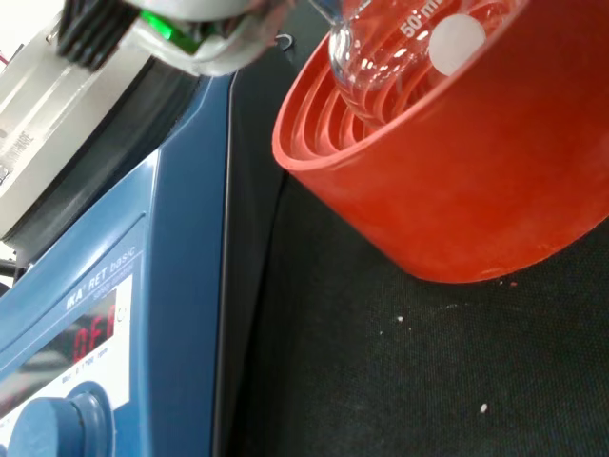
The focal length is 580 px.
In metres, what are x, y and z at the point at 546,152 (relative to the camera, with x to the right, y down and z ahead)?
(0.047, -0.015, 0.116)

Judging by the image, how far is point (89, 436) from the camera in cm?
15.4

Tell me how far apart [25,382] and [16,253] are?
0.07 meters

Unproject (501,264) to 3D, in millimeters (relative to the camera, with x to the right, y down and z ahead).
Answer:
(45, 8, 134)

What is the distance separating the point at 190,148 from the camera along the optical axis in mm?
210

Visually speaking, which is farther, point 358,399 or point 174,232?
point 174,232

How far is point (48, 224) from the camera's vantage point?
239 mm

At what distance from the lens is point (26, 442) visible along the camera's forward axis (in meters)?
0.16

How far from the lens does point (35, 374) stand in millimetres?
202

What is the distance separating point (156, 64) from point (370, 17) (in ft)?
0.44

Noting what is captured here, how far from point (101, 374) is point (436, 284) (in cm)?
9.8

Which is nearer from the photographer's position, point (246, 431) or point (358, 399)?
point (358, 399)

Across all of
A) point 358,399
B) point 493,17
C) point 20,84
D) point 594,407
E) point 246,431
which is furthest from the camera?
point 20,84

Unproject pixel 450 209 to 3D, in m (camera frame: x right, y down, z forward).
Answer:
(0.031, -0.004, 0.126)

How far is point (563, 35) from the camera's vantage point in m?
0.11

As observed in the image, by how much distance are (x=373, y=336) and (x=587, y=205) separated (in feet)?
0.21

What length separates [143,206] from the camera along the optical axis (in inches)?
7.39

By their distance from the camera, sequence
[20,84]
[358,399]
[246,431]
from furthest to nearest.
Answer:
[20,84] > [246,431] > [358,399]

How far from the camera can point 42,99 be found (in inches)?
9.73

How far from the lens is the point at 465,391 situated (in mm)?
124

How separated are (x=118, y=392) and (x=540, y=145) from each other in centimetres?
12.2

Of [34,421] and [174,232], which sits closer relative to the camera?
[34,421]

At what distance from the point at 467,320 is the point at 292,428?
5.8 cm
